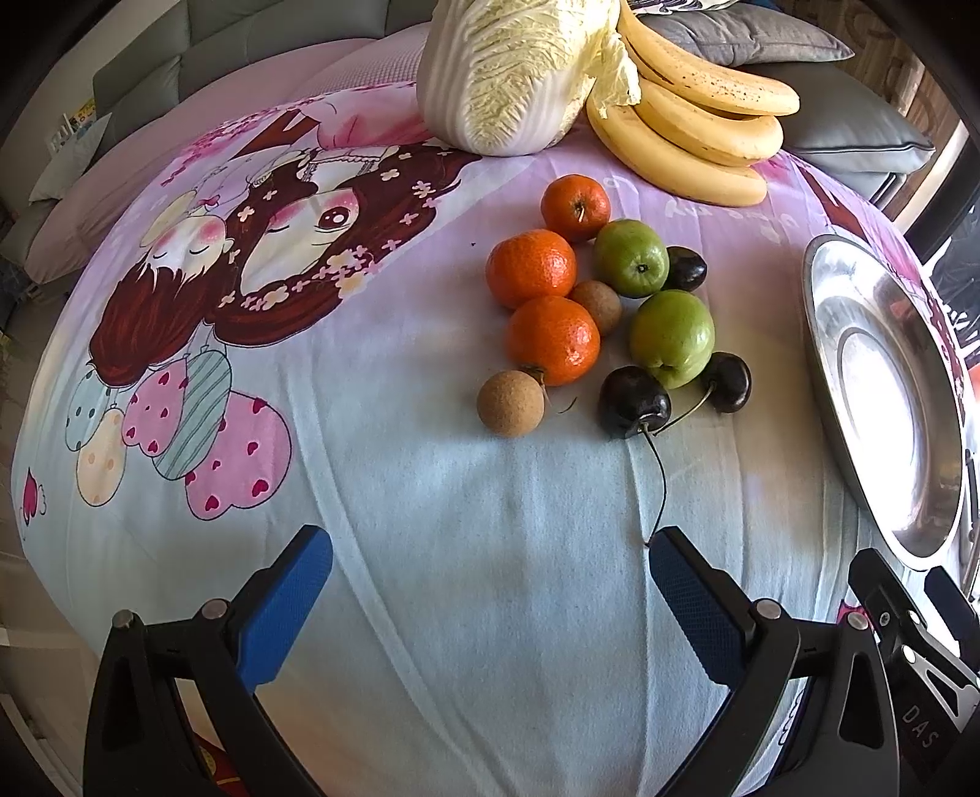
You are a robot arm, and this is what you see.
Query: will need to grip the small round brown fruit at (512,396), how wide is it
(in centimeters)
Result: 2.5 centimeters
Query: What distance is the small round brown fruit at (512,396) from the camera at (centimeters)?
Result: 13.4 centimeters
